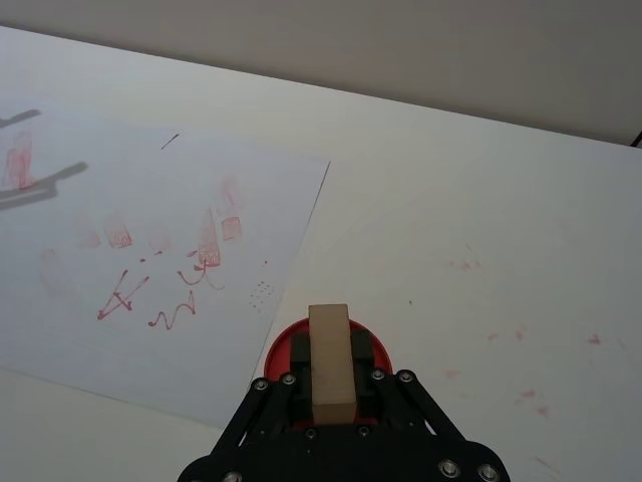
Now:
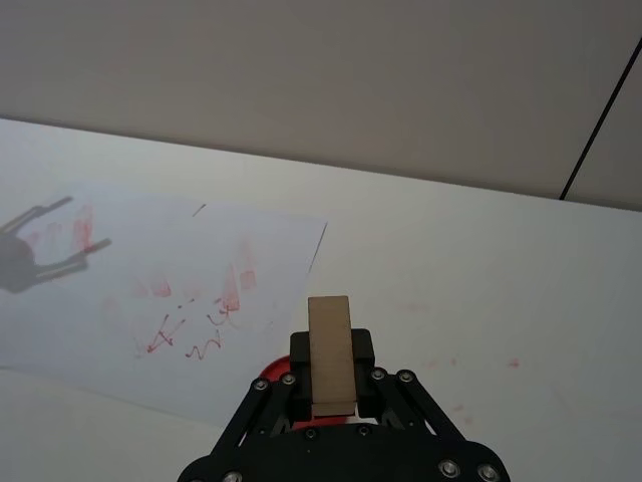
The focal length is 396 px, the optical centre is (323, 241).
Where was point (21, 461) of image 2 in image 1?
out of view
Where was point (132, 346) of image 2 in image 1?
[77, 311]
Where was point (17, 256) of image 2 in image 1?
out of view
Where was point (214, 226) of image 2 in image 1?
[190, 160]
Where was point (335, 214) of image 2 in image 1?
[343, 150]
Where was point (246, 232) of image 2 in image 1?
[231, 169]
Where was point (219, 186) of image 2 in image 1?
[198, 113]
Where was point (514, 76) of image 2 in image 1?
out of view
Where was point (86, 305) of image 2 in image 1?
[18, 257]
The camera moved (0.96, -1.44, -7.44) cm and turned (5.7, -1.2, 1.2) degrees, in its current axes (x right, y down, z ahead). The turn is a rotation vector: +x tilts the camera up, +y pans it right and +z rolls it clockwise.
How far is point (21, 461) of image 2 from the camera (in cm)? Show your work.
Match in image 1: out of view, so can't triangulate
Depth ≈ 23.6 cm
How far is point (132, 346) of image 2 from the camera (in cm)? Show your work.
Match in image 1: (77, 311)
Lens distortion: small
Without the rotation = (77, 311) rotated by (-5.7, 1.2, -1.2) degrees = (85, 356)
Shift in x = 85 - 132 = -47 px
Pixels from centre = 85 - 323 = -238 px
Depth = (focal length * move right - pixels from centre * move ahead) / shift = (396 * 0.96 - (-238) * (-7.44)) / (-47) = (380.16 - 1770.72) / (-47) = -1390.56 / (-47) = 29.6 cm
